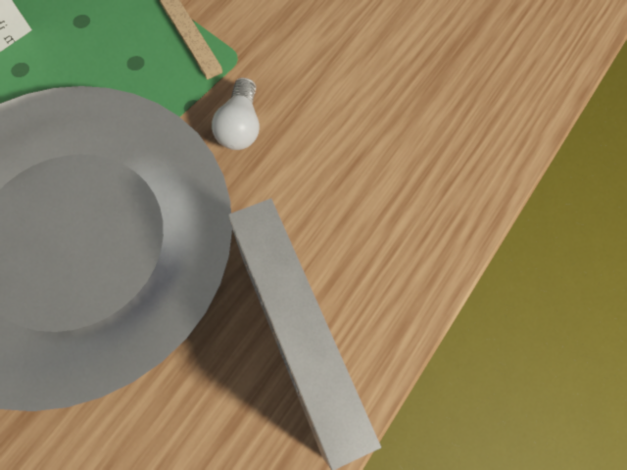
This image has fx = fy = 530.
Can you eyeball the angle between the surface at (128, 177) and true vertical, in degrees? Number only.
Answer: 90
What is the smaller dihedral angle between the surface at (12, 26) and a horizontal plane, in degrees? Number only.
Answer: 90
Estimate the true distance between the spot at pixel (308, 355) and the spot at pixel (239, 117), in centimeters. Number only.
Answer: 15
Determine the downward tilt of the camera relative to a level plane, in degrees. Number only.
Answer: 70
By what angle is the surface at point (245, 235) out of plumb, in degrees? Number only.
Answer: 90
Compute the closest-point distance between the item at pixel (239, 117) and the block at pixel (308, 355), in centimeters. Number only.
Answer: 6
